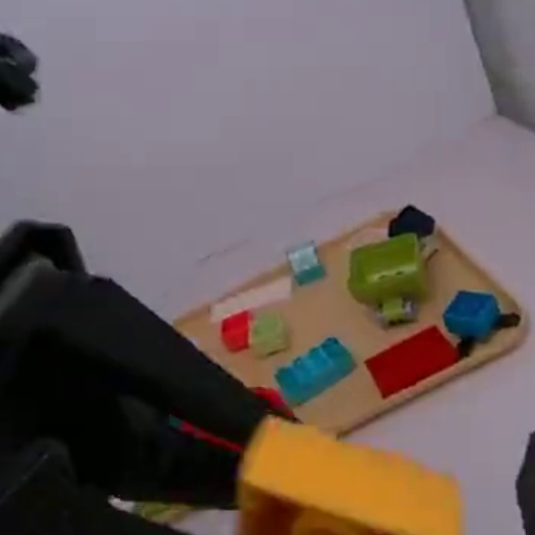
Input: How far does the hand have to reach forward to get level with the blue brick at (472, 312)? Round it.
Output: The blue brick at (472, 312) is 32 cm ahead.
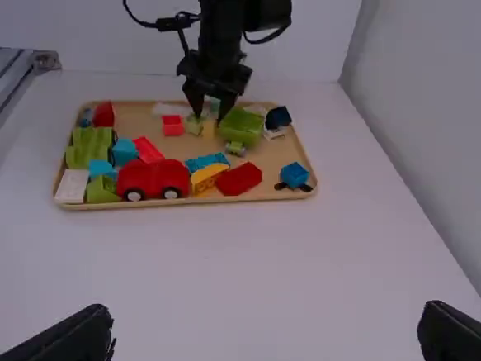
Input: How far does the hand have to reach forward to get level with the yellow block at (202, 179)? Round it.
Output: The yellow block at (202, 179) is 35 cm ahead.
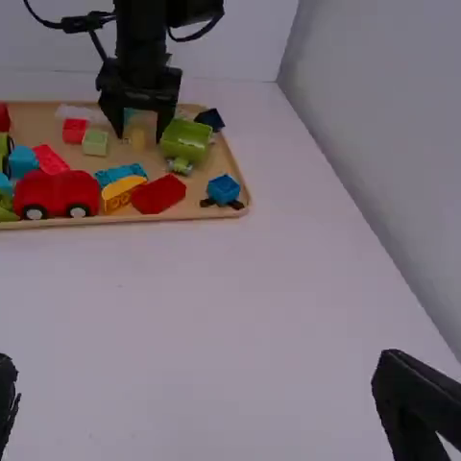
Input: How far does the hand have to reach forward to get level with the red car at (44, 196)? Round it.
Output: The red car at (44, 196) is 33 cm ahead.
